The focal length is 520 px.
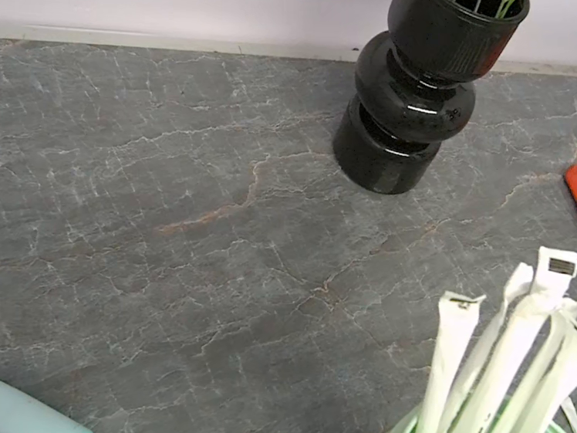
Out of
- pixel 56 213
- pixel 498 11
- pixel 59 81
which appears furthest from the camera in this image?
pixel 59 81

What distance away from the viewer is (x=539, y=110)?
0.610m

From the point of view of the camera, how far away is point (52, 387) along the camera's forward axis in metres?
0.329

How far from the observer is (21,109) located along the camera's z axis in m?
0.435

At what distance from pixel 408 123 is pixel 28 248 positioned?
0.290m

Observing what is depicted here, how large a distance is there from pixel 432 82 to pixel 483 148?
0.202 m

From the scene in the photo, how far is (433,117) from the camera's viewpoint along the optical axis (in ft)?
1.310

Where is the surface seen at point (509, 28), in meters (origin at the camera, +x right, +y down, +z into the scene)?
(0.146, -0.115, 0.336)

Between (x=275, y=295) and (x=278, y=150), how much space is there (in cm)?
13.8

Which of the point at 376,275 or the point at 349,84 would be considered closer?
the point at 376,275

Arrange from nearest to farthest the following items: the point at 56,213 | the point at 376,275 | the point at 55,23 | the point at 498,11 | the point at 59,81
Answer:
the point at 498,11
the point at 56,213
the point at 376,275
the point at 59,81
the point at 55,23

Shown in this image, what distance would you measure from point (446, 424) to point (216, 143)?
0.316 meters

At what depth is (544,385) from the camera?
0.202m

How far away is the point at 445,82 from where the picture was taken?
0.374 metres

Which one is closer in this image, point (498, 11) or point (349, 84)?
point (498, 11)

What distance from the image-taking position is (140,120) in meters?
0.459

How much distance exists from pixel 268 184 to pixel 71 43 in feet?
0.716

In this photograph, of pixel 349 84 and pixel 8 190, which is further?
pixel 349 84

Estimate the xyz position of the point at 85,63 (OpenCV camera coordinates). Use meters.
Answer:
(-0.178, -0.126, 0.478)

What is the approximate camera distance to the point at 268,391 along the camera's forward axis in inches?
14.03

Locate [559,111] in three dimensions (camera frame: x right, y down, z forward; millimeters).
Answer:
(334, -120, 620)

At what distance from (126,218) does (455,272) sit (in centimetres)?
27.8

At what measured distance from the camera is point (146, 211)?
41.1cm
